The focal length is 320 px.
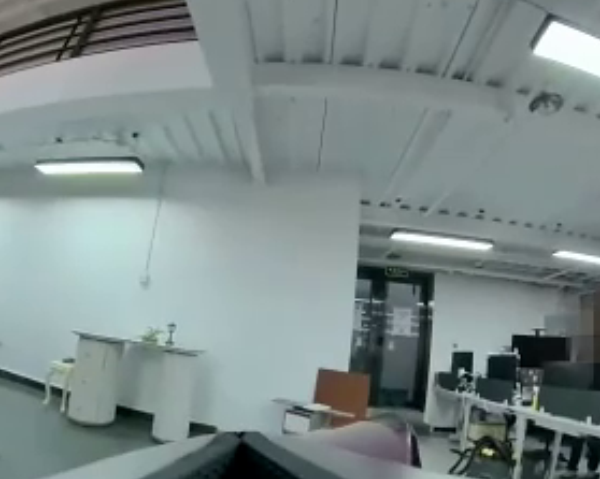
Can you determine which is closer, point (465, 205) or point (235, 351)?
point (235, 351)

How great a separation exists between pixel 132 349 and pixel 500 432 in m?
4.53

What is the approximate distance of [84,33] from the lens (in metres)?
2.32

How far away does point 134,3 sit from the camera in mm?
2435

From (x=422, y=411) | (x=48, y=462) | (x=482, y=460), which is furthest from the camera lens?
(x=422, y=411)

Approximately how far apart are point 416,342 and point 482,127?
3857 mm

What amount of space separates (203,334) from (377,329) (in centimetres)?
342.5

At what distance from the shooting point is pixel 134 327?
2.71m

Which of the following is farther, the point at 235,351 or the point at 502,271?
the point at 502,271

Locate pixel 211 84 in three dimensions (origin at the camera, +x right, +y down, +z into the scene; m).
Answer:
(-0.521, -0.986, 1.915)

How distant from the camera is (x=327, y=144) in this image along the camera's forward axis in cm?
289.0

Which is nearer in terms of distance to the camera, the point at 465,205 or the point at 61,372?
the point at 61,372

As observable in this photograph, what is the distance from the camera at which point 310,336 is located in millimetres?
2795

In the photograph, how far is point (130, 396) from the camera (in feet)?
8.18

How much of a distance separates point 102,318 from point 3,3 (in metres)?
6.51

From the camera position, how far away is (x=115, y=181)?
3.15 metres

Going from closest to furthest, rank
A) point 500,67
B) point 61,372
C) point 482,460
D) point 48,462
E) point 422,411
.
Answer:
point 48,462
point 500,67
point 61,372
point 482,460
point 422,411

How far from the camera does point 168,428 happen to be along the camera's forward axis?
2.08m

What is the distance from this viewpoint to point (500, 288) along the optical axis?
5.45 m

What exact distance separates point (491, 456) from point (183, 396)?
2.89 m

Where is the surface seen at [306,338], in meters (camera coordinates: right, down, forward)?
(0.071, 0.863, 2.787)

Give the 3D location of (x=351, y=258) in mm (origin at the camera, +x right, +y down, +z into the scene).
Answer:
(476, 174, 3027)

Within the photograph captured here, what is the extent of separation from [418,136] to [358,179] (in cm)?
77.8
